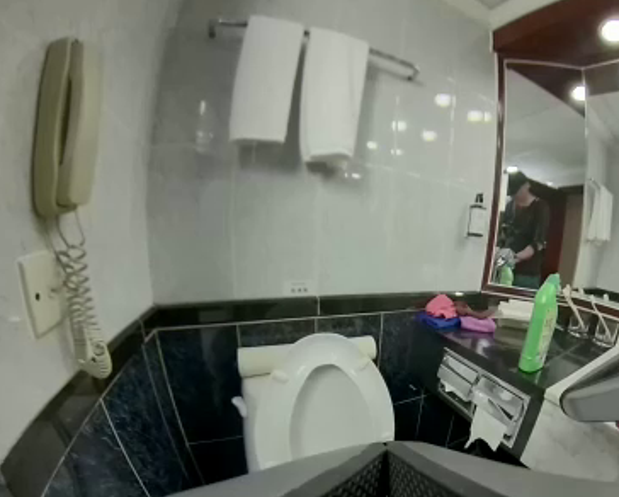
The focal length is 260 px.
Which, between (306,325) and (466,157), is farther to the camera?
(466,157)

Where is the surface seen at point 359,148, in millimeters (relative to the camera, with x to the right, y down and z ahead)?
(137, -301, 771)

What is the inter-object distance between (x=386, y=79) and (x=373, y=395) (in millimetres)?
942

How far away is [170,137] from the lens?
666mm

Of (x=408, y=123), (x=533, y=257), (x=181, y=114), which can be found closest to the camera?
(x=181, y=114)

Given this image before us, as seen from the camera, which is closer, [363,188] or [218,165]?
[218,165]

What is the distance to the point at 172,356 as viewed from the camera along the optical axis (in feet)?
2.268

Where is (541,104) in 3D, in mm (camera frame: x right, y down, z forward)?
(1058, -814, 934)

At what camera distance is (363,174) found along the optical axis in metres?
0.778

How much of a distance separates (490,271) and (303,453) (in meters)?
0.968

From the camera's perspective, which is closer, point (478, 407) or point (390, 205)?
point (478, 407)

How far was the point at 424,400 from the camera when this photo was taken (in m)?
0.893

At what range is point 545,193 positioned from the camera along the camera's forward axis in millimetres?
935

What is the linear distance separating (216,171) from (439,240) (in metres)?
0.730

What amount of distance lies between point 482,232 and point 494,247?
149mm

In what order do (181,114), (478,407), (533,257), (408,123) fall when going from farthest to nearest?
(533,257), (408,123), (181,114), (478,407)

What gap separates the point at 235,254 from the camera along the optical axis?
2.353ft

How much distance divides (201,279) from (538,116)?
5.117ft

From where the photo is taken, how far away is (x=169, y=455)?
0.541 meters

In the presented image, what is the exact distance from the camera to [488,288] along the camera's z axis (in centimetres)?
89.0

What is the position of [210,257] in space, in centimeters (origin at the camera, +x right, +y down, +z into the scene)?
(-26.3, 1.8, 70.3)

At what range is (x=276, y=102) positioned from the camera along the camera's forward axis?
62.3 centimetres

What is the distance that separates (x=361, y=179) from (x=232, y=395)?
768 mm
